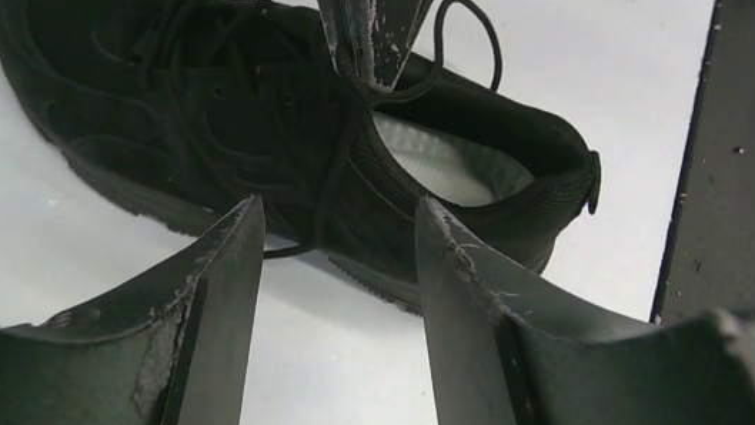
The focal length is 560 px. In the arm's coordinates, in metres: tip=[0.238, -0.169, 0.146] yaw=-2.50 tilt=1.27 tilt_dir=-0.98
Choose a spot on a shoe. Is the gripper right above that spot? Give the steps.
Shoe: pixel (189, 101)
Going straight down, the gripper lands at: (301, 288)
Offset right in the picture ≈ -0.051 m
Offset up in the picture ≈ 0.061 m
Picture right, in the arm's axes = (cos(yaw), sin(yaw)) = (cos(-2.50), sin(-2.50)) = (-0.801, -0.598)
Picture up, in the arm's axes = (-sin(yaw), cos(yaw)) = (0.598, -0.801)
Move = offset right × picture right + offset up × picture up = -0.051 × (-0.801, -0.598) + 0.061 × (0.598, -0.801) = (0.077, -0.018) m
Goal = tip + move = (0.238, -0.169) + (0.077, -0.018) = (0.315, -0.187) m
Length of the move = √(0.077² + (-0.018)²) = 0.079 m
Lined up (within 0.02 m)? 0.079 ≥ 0.02, so no
